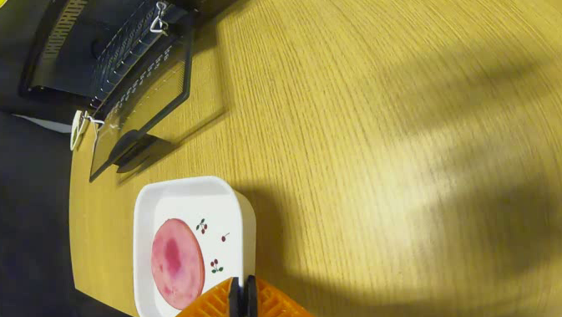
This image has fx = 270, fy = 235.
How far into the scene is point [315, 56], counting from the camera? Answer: Approx. 195 millimetres
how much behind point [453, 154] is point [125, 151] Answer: Approx. 130 millimetres
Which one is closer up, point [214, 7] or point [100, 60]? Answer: Point [214, 7]
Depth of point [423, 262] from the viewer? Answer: Approx. 132 millimetres
